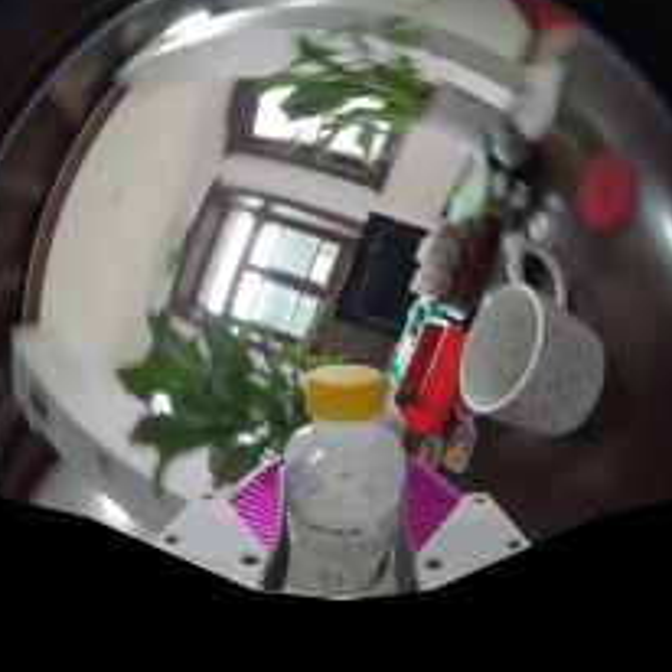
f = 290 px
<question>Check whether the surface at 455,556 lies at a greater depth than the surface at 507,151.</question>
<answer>no</answer>
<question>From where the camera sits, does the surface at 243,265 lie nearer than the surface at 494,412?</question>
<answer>no</answer>
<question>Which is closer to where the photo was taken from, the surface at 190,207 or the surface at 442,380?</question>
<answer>the surface at 442,380</answer>
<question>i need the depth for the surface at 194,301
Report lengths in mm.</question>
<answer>3608 mm</answer>
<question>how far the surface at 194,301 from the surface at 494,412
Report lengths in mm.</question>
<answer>4066 mm</answer>
